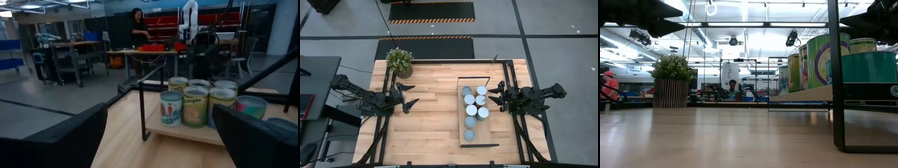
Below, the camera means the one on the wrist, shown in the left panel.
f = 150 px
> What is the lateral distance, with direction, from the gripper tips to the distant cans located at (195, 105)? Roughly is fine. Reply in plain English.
I'd say 0.11 meters right.
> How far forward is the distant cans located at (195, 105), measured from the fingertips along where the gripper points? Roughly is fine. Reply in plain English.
Approximately 0.25 meters.
